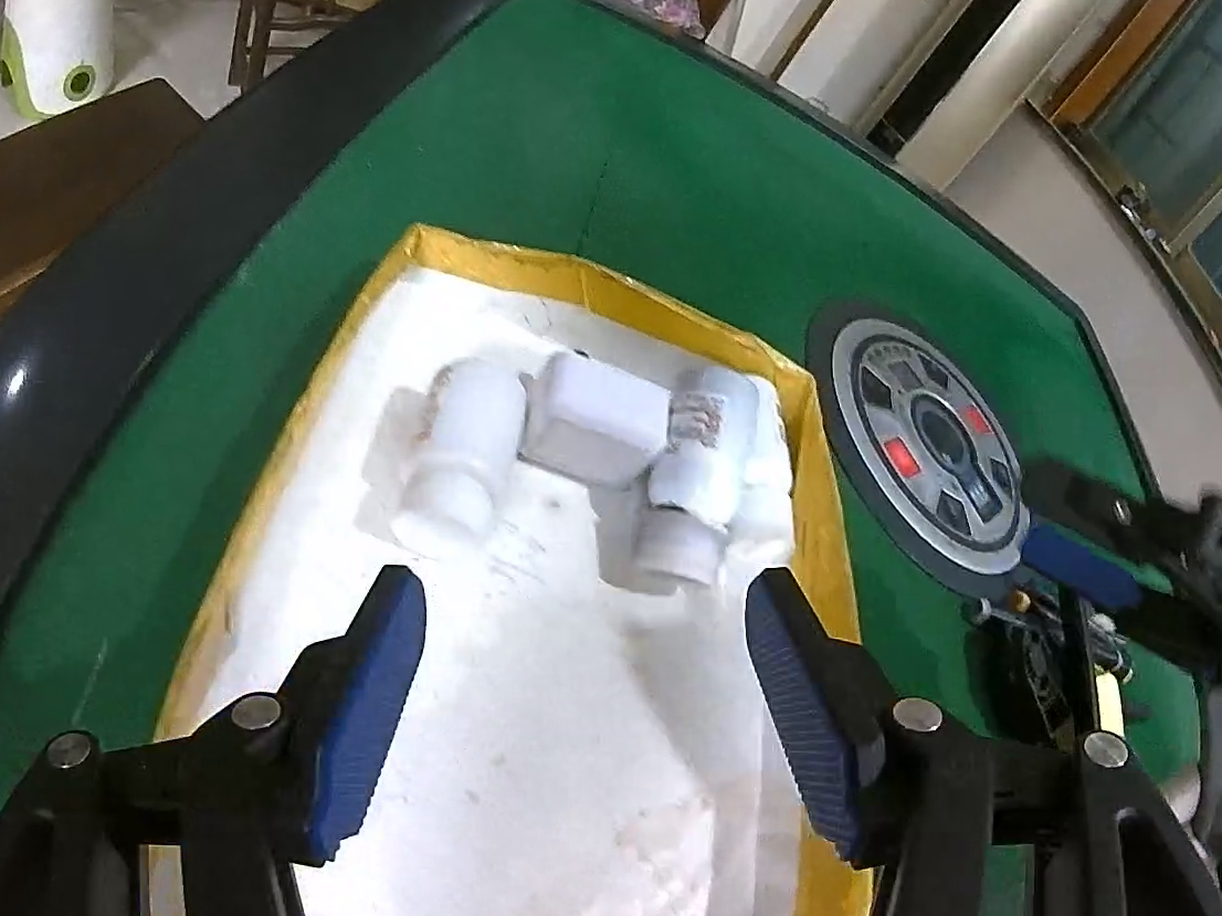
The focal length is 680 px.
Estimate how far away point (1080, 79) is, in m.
1.522
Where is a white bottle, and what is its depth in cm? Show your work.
Position in the image: (475, 403)
Edge pixels: (435, 555), (490, 363)
Apparent size = √((490 - 435)² + (555 - 363)²) = 200 px
Real size ≈ 6.6 cm
Distance = focal length × real size / apparent size = 680 × 6.6 / 200 = 22.4 cm
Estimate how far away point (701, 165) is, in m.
0.468
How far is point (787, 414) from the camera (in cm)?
28.8
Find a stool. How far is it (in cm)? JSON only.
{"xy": [58, 60], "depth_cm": 103.8}
